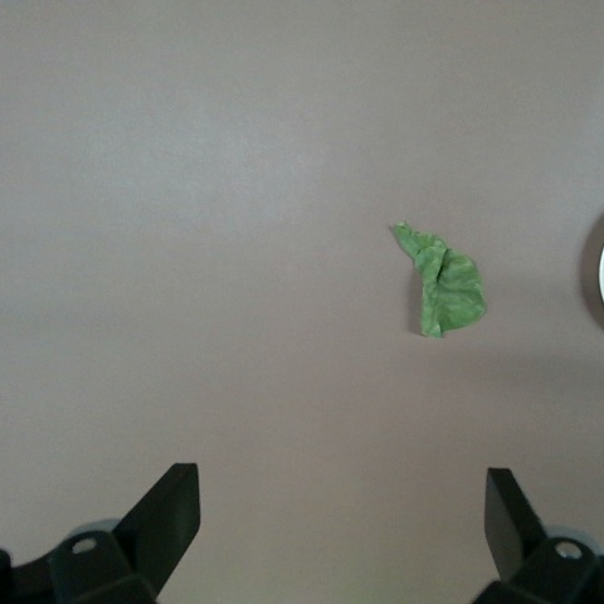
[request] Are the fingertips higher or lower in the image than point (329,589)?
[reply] higher
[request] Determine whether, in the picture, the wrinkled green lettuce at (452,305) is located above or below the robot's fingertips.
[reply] above
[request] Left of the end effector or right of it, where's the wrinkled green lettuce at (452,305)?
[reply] right
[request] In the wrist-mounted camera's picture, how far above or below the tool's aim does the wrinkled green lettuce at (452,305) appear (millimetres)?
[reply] 28 millimeters up
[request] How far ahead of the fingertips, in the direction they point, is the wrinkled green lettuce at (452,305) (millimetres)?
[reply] 422 millimeters
